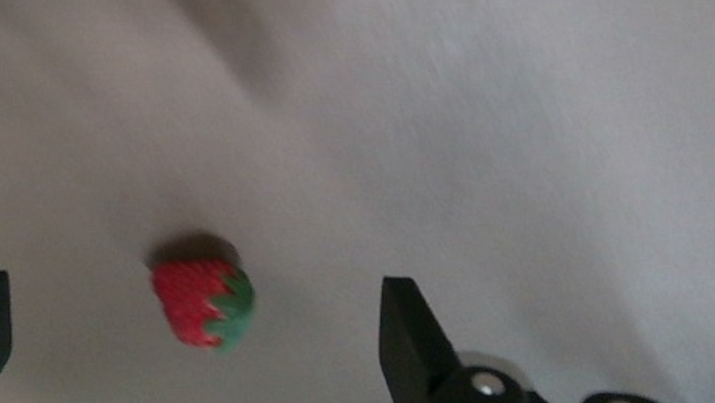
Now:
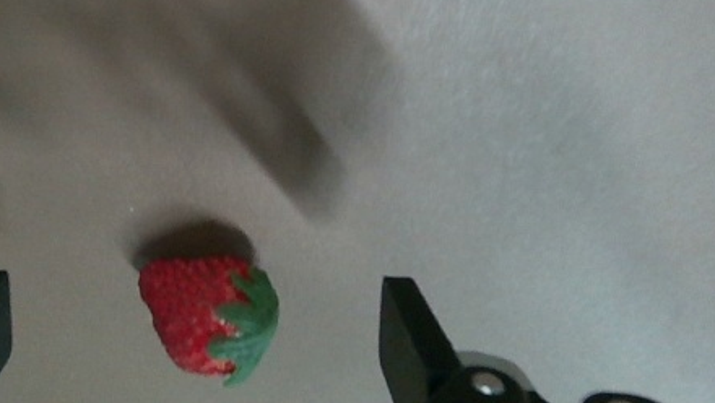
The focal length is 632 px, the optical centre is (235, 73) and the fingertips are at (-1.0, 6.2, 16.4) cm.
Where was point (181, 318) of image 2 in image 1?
[183, 305]
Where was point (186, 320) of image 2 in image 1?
[186, 306]
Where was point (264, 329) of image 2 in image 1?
[244, 313]
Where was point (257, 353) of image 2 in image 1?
[240, 331]
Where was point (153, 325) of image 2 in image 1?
[161, 309]
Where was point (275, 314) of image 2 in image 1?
[252, 303]
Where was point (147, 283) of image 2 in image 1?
[157, 279]
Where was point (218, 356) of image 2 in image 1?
[210, 333]
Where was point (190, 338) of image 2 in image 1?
[189, 319]
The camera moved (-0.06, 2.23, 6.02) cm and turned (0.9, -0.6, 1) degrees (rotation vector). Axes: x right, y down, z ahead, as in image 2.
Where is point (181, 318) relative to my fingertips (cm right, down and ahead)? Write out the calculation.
Same point in image 1: (183, 305)
Lens distortion: small, but the point shifts too little to triangulate reliably
Estimated depth: about 16.3 cm
Right of the camera = (x - centre x) * depth / focal length = (181 - 235) * 16.3 / 632 = -1.4 cm
Down from the camera = (y - centre y) * depth / focal length = (318 - 73) * 16.3 / 632 = 6.3 cm
From the fingertips = (right, down, depth) - fingertips = (-1.4, 6.3, 16.3) - (-1.0, 6.2, 16.4) = (-0.4, 0.1, -0.1) cm
Is that point where the fingertips would close? yes
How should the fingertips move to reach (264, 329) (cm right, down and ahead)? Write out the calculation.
Same point in image 1: (244, 313)
Lens distortion: small
Without the rotation = (244, 313) rotated by (-0.9, 0.6, -1) degrees = (255, 324)
Parallax in x = 255 - 264 = -9 px, too small to triangulate
Estimated depth: about 16.5 cm
Right of the camera = (x - centre x) * depth / focal length = (264 - 235) * 16.5 / 632 = 0.8 cm
Down from the camera = (y - centre y) * depth / focal length = (329 - 73) * 16.5 / 632 = 6.7 cm
From the fingertips = (right, down, depth) - fingertips = (0.8, 6.7, 16.5) - (-1.0, 6.2, 16.4) = (1.8, 0.5, 0.1) cm
Is that point where the fingertips would close? yes
